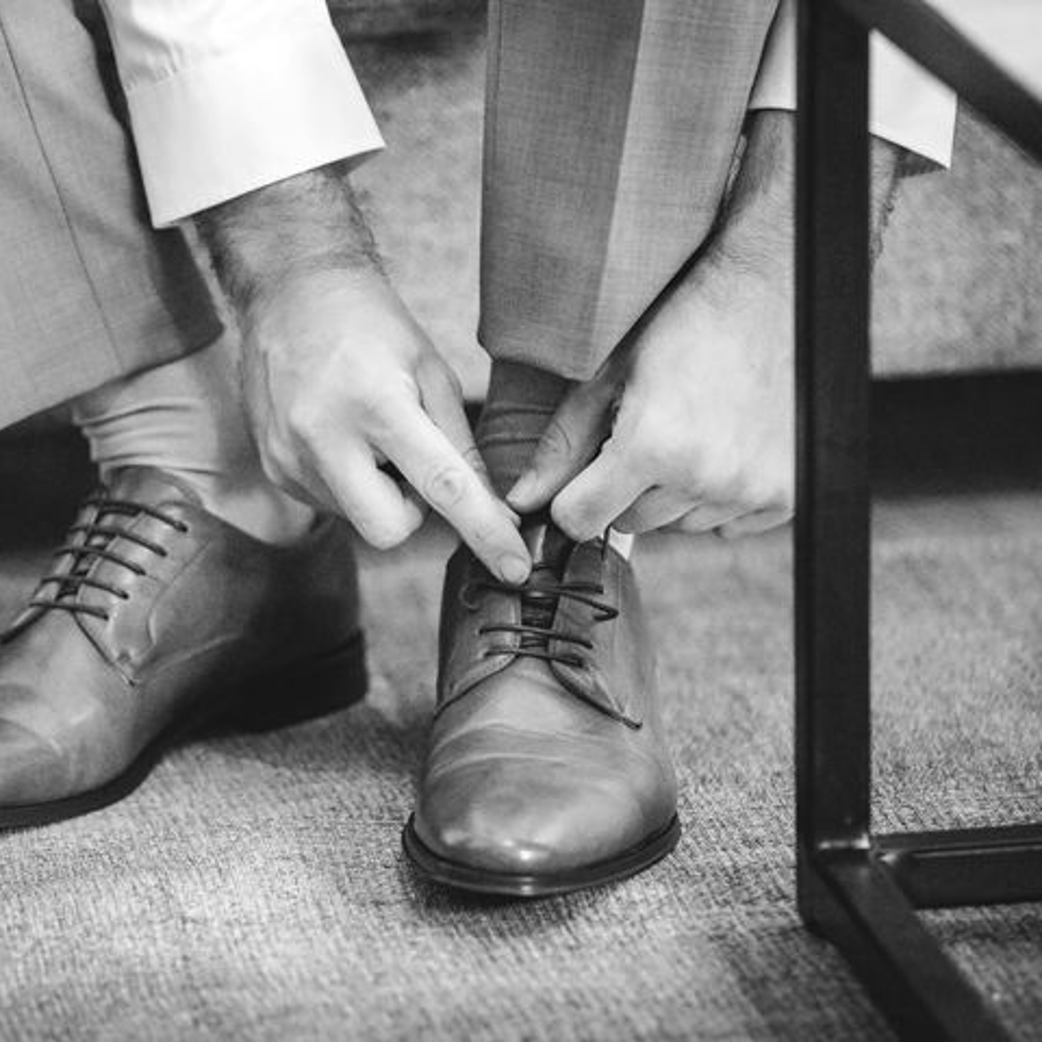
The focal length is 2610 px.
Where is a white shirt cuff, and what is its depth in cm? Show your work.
Position in the image: (248, 120)
Opposite edges: (140, 161), (354, 81)
Size in the image = √((354 - 140)² + (161 - 81)²) = 228 px
Real size ≈ 9.3 cm
Depth = focal length · real size / size in the image = 2610 · 9.3 / 228 = 106.5 cm
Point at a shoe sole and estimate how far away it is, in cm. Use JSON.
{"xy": [244, 715], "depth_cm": 117.1}
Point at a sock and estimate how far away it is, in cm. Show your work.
Position in the image: (192, 439)
Opposite edges: (111, 380), (309, 524)
Size in the image = √((309 - 111)² + (524 - 380)²) = 245 px
Real size ≈ 10.7 cm
Depth = focal length · real size / size in the image = 2610 · 10.7 / 245 = 114.0 cm
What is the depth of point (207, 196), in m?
1.066
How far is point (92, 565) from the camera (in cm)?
110.8
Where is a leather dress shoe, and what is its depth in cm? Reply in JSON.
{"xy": [116, 669], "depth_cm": 108.7}
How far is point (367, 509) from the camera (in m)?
1.025
